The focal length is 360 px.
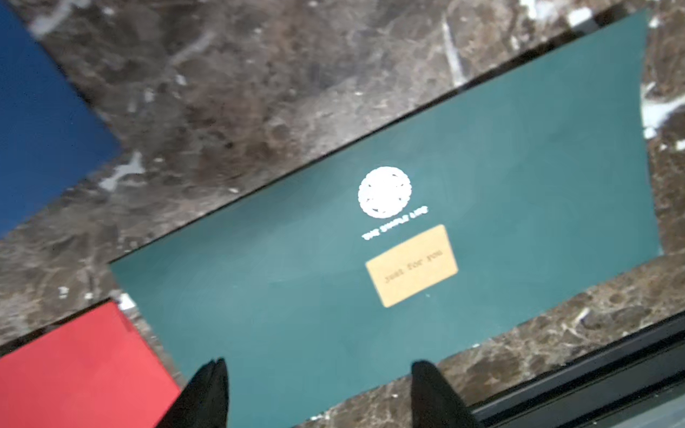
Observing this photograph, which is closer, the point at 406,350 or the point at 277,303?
the point at 277,303

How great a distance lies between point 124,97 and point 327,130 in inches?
2.83

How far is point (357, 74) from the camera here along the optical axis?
12.9 centimetres

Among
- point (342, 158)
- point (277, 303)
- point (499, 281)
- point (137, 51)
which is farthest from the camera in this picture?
point (499, 281)

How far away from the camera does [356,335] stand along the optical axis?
178 mm

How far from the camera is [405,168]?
147 mm

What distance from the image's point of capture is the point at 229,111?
125 mm

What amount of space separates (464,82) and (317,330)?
117mm

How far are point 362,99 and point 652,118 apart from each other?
0.127m

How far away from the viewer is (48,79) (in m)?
0.106

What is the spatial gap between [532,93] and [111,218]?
16.7cm

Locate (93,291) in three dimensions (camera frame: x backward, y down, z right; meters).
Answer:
(-0.142, 0.029, -0.100)

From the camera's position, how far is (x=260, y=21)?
11.4 centimetres

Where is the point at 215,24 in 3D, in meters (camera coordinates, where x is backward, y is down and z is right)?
(-0.112, -0.059, -0.042)

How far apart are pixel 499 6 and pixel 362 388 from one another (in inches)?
6.68

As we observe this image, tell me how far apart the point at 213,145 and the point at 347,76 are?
2.14 inches

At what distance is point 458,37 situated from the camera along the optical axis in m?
0.132

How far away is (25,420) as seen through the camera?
15.7cm

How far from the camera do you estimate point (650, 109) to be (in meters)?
0.161

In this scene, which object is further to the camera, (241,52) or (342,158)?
(342,158)

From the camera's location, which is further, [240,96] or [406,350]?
[406,350]

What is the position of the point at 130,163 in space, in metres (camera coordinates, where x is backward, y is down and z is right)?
(-0.124, -0.017, -0.077)

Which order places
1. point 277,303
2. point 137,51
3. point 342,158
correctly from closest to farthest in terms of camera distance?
point 137,51 → point 342,158 → point 277,303
